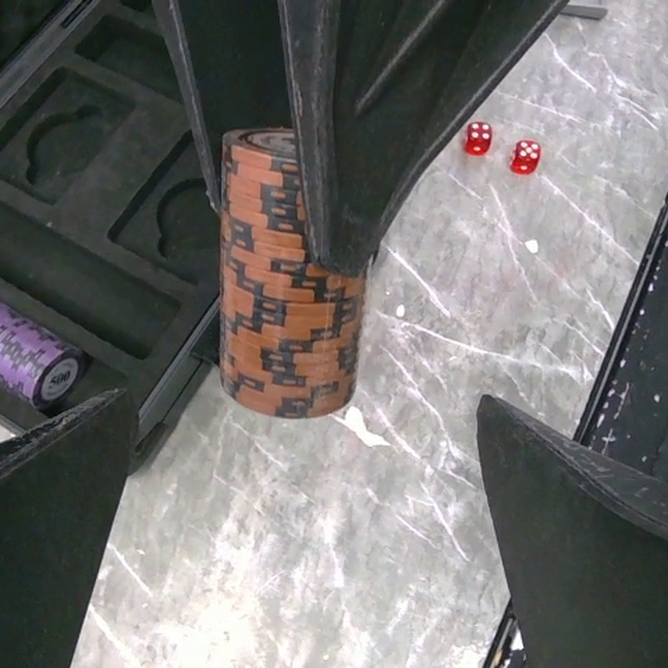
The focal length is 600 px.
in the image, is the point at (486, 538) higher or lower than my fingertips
lower
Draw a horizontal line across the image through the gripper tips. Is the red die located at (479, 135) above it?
yes
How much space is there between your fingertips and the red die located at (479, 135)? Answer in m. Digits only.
0.344
